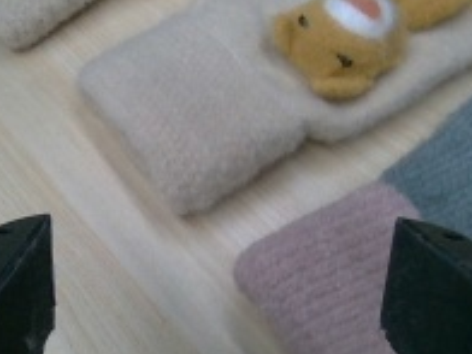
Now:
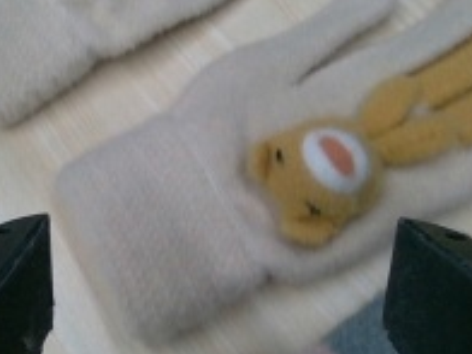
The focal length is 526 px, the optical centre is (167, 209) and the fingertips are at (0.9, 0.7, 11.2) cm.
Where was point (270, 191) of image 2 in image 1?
[297, 57]
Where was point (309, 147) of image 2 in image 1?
[332, 1]
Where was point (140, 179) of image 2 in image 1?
[164, 61]
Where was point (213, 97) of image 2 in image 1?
out of view
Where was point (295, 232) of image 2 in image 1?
[329, 85]
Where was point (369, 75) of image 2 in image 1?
out of view
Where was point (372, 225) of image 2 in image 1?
[404, 78]
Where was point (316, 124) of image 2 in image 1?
out of view
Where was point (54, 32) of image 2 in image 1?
out of view
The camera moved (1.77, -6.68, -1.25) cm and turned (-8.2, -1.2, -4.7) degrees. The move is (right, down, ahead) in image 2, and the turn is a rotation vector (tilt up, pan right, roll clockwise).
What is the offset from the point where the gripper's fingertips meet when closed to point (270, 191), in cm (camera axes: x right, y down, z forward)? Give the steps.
Same point in image 1: (297, 57)
Lens distortion: small
Corrected for the turn = (297, 57) rotated by (8.2, 1.2, 4.7) degrees = (332, -17)
Shift in y = -17 − 191 = -208 px
Pixels from centre = -17 − 209 = -226 px
Depth = (focal length × move down − pixels from centre × move ahead) ÷ shift = (526 × (-6.68) − (-226) × (-1.25)) ÷ (-208) = (-3513.68 − 282.5) ÷ (-208) = -3796.18 ÷ (-208) = 18.3 cm
Right of the camera = (x − centre x) × depth ÷ focal length = (270 − 167) × 18.3 ÷ 526 = 3.6 cm
Down from the camera = (y − centre y) × depth ÷ focal length = (191 − 209) × 18.3 ÷ 526 = -0.6 cm
From the fingertips = (right, down, depth) − fingertips = (3.6, -0.6, 18.3) − (0.9, 0.7, 11.2) = (2.7, -1.3, 7.1) cm
Between the fingers? no
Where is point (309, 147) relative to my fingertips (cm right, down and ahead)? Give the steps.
Same point in image 1: (332, 1)
Lens distortion: small
Corrected for the turn = (332, 1) rotated by (8.2, 1.2, 4.7) degrees = (377, -78)
Shift in y = -78 − 147 = -225 px
Pixels from centre = -78 − 209 = -287 px
Depth = (focal length × move down − pixels from centre × move ahead) ÷ shift = (526 × (-6.68) − (-287) × (-1.25)) ÷ (-225) = (-3513.68 − 358.75) ÷ (-225) = -3872.43 ÷ (-225) = 17.2 cm
Right of the camera = (x − centre x) × depth ÷ focal length = (309 − 167) × 17.2 ÷ 526 = 4.6 cm
Down from the camera = (y − centre y) × depth ÷ focal length = (147 − 209) × 17.2 ÷ 526 = -2.0 cm
From the fingertips = (right, down, depth) − fingertips = (4.6, -2.0, 17.2) − (0.9, 0.7, 11.2) = (3.7, -2.7, 6.0) cm
Between the fingers? no
